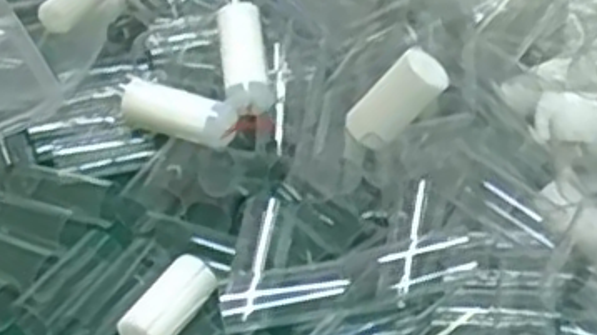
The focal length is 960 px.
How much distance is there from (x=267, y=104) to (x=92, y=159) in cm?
9.4

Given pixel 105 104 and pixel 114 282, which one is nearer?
pixel 114 282

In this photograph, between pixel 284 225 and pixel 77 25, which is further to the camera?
pixel 77 25

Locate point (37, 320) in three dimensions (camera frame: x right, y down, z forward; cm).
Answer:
(-10.4, 6.1, 38.0)

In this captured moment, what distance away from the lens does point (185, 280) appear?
38.5 cm

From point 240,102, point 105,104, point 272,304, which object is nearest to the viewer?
point 272,304

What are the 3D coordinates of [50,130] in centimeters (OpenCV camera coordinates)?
(-12.1, -1.8, 46.7)

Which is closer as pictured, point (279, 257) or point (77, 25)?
point (279, 257)

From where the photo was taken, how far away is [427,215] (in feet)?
1.257

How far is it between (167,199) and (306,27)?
106mm

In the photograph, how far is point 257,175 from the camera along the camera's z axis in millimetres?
434

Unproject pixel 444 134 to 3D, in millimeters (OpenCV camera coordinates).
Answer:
(59, -13, 391)

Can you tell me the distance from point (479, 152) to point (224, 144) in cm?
10.8

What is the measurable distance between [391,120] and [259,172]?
0.266ft

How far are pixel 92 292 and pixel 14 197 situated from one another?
75mm

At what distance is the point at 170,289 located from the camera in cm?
38.3

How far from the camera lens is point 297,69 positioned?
454 mm

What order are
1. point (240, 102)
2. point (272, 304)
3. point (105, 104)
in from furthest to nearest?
point (105, 104) > point (240, 102) > point (272, 304)

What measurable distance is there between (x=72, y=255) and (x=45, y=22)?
0.169 meters

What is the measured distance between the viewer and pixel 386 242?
1.243 feet

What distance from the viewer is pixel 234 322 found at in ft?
1.193

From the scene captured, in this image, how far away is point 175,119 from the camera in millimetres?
407

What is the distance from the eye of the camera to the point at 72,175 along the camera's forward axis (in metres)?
0.454
